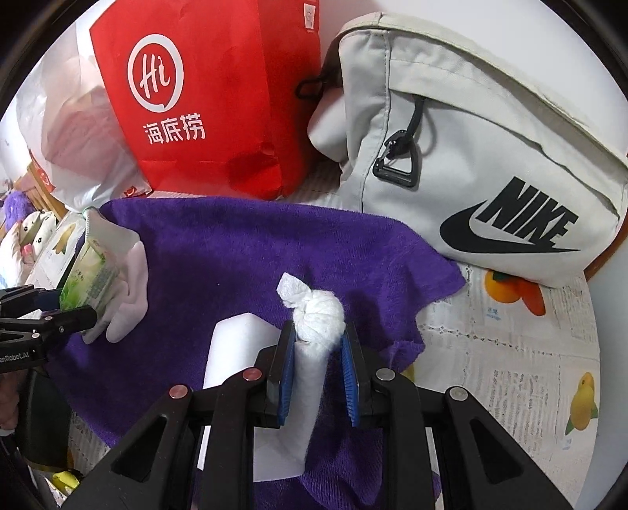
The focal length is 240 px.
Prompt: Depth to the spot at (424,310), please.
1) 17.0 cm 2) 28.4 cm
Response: 1) 17.0 cm

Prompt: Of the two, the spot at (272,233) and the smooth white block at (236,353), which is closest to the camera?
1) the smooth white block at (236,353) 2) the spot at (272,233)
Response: 1) the smooth white block at (236,353)

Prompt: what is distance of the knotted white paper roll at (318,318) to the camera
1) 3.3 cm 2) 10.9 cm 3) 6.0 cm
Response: 2) 10.9 cm

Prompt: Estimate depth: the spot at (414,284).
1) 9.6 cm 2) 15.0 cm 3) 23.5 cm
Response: 2) 15.0 cm

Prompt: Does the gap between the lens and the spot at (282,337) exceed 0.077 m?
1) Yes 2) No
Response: 1) Yes

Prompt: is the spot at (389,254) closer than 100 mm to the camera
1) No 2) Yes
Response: 1) No

